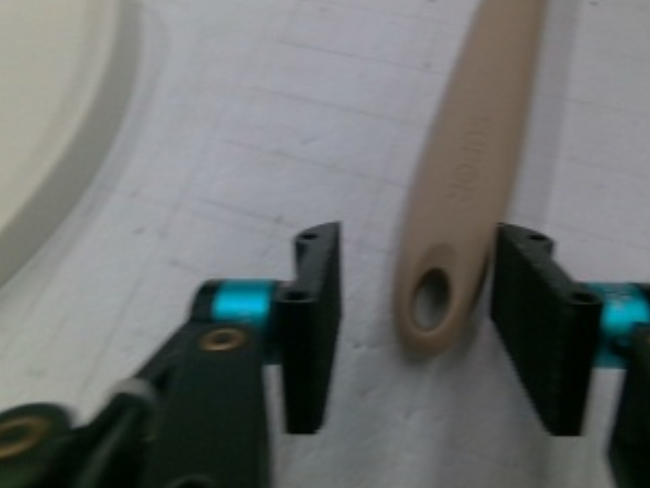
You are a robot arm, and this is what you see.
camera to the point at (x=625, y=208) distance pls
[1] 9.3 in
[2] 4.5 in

2

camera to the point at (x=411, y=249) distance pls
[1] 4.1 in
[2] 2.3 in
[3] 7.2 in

1

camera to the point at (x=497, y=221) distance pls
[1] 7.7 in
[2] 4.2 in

2

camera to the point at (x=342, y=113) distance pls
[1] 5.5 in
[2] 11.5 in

1

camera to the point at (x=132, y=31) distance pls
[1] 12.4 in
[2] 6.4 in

2

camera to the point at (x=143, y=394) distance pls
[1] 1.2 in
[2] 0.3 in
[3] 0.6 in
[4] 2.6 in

4

